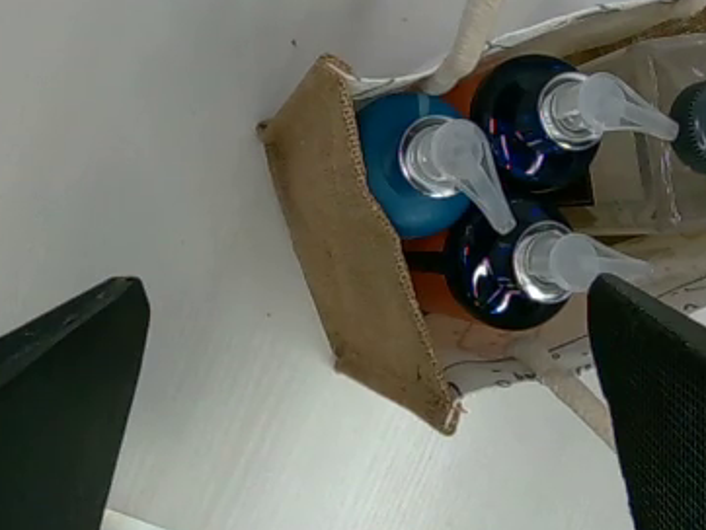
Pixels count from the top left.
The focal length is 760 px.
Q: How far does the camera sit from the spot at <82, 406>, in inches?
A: Maybe 4.7 inches.
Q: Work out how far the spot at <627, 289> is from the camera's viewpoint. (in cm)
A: Roughly 13.5 centimetres.
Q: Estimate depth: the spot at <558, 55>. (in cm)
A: About 32.2 centimetres.
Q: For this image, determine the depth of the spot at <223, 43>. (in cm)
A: 40.4 centimetres.
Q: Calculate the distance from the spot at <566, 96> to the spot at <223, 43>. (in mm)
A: Looks like 209 millimetres.
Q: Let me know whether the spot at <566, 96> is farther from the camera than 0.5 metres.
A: no
